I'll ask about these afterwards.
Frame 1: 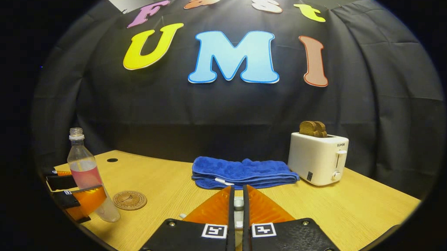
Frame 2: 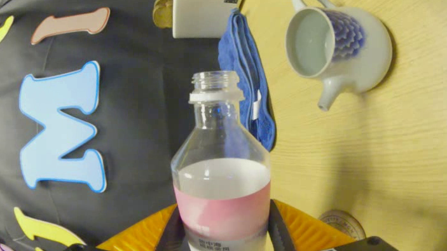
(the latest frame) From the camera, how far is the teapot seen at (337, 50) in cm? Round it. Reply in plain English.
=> Roughly 11 centimeters from the viewpoint.
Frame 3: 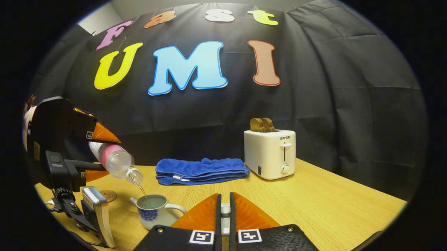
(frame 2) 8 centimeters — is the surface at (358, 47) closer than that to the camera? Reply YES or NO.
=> NO
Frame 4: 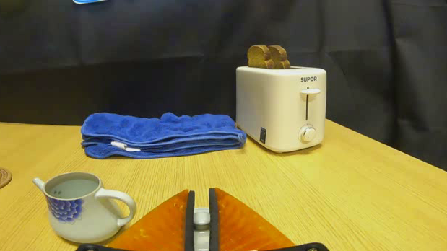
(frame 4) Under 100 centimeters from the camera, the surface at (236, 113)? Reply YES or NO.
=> YES
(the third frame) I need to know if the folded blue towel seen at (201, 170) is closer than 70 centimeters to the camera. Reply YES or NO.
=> YES
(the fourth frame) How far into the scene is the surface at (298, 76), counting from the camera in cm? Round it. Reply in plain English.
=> About 37 centimeters.
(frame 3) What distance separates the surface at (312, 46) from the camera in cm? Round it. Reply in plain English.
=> I'd estimate 59 centimeters.
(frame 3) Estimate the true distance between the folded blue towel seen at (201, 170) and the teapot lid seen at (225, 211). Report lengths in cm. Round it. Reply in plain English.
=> Around 38 centimeters, point to point.
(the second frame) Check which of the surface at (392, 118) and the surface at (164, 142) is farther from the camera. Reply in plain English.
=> The surface at (164, 142), by depth.
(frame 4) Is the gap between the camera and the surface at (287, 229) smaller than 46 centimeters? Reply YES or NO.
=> YES
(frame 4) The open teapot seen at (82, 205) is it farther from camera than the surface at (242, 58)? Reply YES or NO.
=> NO
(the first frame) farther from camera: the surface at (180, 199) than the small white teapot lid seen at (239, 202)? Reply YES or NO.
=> YES
